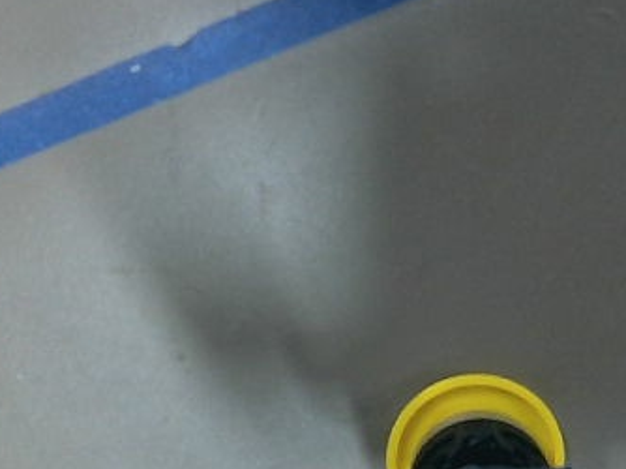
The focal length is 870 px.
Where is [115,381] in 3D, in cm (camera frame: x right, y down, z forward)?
(-4.3, 3.2, 19.6)

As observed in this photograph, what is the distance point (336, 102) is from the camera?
181 millimetres

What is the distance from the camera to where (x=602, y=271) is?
18.1 centimetres

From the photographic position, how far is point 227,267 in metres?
0.189

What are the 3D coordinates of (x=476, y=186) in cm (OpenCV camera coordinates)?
(3.4, -1.0, 18.1)

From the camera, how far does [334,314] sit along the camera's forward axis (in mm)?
189

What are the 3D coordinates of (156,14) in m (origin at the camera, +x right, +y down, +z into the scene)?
(-0.031, -0.044, 0.182)

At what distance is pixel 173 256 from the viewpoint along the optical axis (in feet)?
0.624

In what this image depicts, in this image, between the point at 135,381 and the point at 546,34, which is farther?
the point at 135,381

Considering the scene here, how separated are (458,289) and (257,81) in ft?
0.198

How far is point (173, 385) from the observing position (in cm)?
19.5

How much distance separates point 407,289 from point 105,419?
7.3 centimetres

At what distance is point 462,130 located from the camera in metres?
0.180

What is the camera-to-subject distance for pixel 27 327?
7.72 inches

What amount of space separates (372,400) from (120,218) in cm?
6.6

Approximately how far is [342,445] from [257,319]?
0.112 feet

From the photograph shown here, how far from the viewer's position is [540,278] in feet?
0.600

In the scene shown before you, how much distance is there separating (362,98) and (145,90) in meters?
0.044
